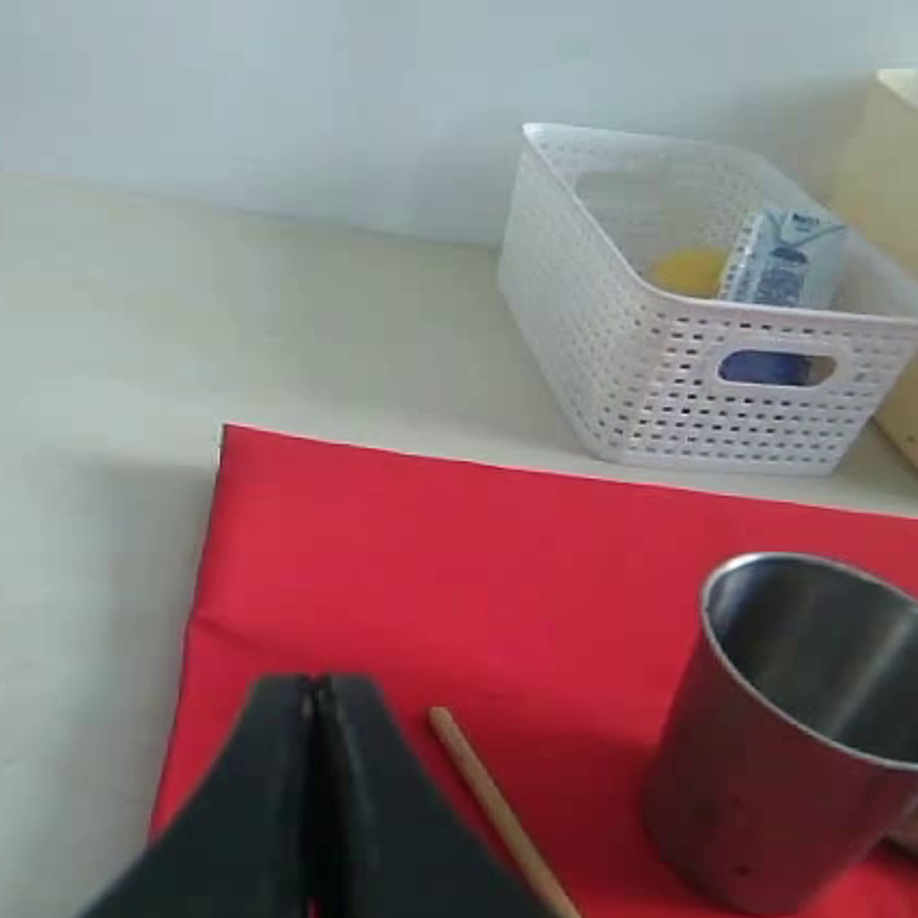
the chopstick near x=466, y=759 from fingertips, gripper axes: 0.05 metres right / 0.13 metres down / 0.17 metres forward
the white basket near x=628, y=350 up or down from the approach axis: down
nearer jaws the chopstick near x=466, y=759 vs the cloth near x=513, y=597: the chopstick
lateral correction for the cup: right
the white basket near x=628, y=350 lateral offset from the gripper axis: 0.14 metres right
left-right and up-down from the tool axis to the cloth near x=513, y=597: 0.07 metres right / 0.11 metres down
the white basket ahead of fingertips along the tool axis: 0.35 metres
